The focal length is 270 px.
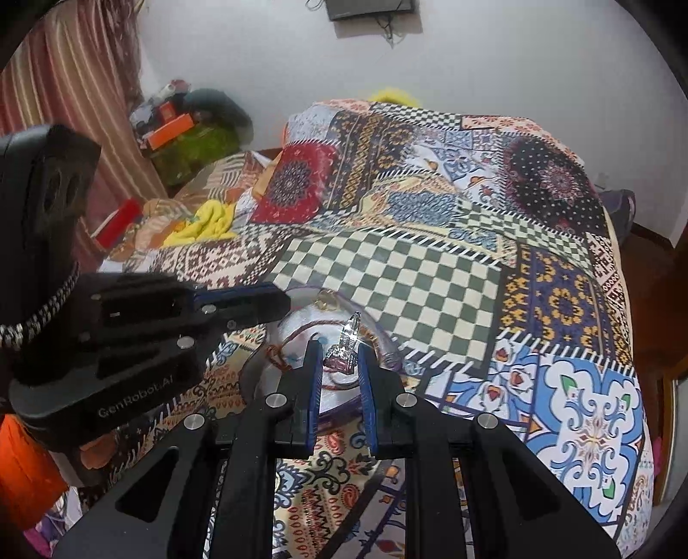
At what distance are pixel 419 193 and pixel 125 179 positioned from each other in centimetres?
184.7

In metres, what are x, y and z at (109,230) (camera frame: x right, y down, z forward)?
(-0.972, -0.232, 0.816)

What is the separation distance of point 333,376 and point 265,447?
0.10m

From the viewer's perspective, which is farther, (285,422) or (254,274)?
(254,274)

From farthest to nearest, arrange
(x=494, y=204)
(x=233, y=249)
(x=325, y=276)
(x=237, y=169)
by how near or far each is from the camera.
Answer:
1. (x=237, y=169)
2. (x=494, y=204)
3. (x=233, y=249)
4. (x=325, y=276)

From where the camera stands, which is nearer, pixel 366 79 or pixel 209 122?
pixel 366 79

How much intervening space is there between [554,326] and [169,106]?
5.630 ft

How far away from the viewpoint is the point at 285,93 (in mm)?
1197

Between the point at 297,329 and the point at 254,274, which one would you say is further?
the point at 254,274

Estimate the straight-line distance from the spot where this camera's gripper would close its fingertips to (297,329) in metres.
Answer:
0.05

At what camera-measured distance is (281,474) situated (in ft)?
0.43

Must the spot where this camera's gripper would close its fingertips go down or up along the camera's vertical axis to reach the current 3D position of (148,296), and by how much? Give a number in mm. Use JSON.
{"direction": "up", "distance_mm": 30}

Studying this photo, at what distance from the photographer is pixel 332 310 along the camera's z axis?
188mm

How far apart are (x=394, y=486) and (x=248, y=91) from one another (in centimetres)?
178.1

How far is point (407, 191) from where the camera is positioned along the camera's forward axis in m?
0.39

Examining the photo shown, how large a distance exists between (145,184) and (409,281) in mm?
1907

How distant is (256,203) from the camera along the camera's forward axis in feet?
2.01

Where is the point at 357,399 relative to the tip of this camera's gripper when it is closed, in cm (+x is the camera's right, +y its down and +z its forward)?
(1.1, 2.8, 1.0)

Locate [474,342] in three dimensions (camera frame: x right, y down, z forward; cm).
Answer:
(10.3, 4.3, 17.6)

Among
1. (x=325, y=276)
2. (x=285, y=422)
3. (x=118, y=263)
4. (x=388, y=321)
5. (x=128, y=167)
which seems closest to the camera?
(x=285, y=422)

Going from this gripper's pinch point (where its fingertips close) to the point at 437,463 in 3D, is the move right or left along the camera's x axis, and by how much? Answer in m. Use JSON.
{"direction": "right", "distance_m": 0.024}

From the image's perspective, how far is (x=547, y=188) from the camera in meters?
0.37

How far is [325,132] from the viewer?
1.686 ft

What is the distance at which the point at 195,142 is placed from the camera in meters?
1.23

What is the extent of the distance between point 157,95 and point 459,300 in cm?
192.1

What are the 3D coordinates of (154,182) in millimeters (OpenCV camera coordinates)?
(-1247, -697, 1420)

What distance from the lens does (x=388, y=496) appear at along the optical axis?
0.381 feet
